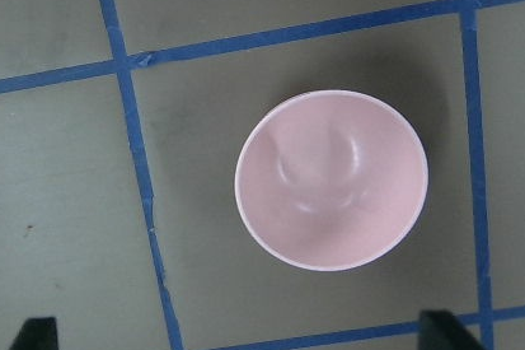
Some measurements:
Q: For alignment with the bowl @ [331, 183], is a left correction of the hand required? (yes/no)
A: no
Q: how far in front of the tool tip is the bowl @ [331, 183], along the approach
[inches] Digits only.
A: 10.0
